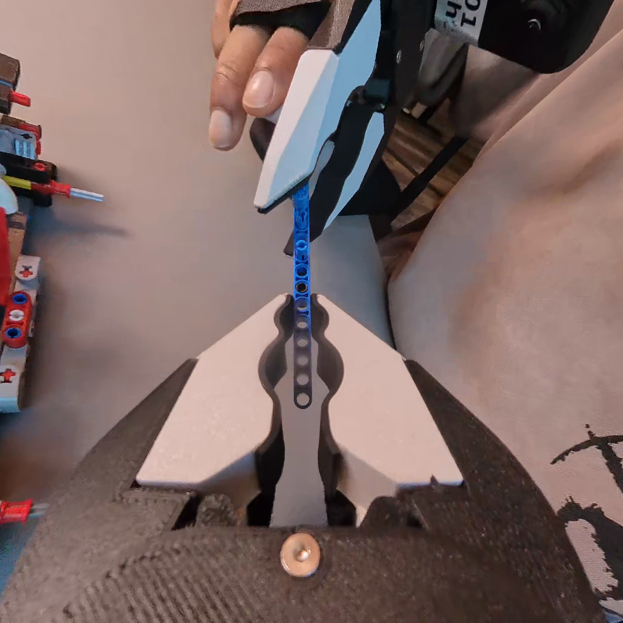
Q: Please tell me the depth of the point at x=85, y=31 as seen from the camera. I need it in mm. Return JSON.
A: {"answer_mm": 277}
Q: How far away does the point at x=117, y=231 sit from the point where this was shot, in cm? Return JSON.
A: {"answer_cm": 20.0}
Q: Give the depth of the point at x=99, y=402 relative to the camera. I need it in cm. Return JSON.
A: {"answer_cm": 14.9}
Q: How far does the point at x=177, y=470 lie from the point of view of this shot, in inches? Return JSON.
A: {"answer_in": 2.5}
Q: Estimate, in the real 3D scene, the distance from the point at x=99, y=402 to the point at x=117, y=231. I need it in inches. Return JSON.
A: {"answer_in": 4.2}
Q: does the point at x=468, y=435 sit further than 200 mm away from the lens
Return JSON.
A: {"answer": false}
